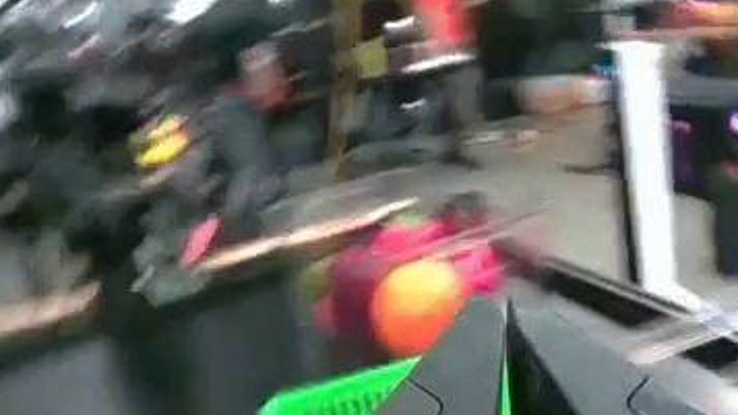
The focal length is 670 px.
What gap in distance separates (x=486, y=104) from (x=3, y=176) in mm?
4435

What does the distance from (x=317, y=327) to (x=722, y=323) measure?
349 mm

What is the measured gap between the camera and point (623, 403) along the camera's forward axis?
66mm

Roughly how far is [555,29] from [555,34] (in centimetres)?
2.7

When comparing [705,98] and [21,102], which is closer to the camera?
[21,102]

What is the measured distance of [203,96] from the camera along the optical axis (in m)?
3.866

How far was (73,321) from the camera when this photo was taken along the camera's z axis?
74.0cm

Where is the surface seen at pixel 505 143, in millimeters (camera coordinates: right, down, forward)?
(1056, -492, 5087)

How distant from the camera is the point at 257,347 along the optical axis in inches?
24.18

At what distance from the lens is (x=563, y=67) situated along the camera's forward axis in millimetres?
4615

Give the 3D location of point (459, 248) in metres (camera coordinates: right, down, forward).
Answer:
(0.076, 0.034, 0.546)

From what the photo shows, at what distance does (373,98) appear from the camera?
14.741 ft

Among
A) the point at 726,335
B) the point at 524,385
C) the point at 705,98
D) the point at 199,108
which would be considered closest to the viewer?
the point at 524,385

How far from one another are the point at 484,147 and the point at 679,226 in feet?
7.263

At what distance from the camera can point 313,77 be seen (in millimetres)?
4122

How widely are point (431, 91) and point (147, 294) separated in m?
3.973

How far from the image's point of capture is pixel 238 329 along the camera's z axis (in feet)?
2.193

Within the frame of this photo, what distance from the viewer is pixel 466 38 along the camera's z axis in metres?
4.430

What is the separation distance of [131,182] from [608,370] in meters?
0.561

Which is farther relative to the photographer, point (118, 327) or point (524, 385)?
point (118, 327)

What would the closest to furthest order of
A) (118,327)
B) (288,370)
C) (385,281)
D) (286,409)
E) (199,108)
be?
(286,409) → (385,281) → (288,370) → (118,327) → (199,108)

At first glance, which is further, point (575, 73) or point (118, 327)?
point (575, 73)

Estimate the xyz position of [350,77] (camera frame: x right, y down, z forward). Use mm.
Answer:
(-101, -807, 4228)
